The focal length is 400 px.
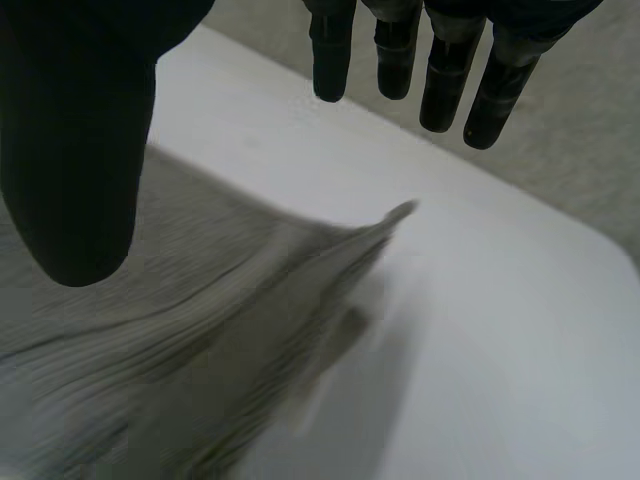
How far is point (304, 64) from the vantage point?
69.5 cm

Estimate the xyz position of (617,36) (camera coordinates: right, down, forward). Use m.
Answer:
(0.389, -0.259, 0.505)

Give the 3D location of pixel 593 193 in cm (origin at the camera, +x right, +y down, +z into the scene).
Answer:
(41.5, -6.5, 58.5)

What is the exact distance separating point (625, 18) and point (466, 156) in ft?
0.826

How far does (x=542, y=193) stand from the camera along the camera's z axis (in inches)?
24.15

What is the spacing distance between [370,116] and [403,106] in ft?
0.199

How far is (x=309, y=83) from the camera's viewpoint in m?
0.661

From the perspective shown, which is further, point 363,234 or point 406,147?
point 406,147

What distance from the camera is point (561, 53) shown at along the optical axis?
1.759 ft

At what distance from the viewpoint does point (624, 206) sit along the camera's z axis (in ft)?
1.883

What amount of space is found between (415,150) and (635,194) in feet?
1.048

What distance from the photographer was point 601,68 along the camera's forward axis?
1.720 ft

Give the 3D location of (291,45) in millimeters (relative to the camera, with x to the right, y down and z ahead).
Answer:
(-44, -337, 691)

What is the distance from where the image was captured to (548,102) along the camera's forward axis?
0.565m

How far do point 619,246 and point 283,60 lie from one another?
628 mm

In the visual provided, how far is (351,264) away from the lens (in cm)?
40.1

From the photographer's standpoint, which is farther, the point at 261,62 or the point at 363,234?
the point at 261,62

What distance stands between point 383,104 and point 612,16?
318mm

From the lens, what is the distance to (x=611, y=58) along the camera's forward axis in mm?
516

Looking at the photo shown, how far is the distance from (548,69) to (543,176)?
155 millimetres
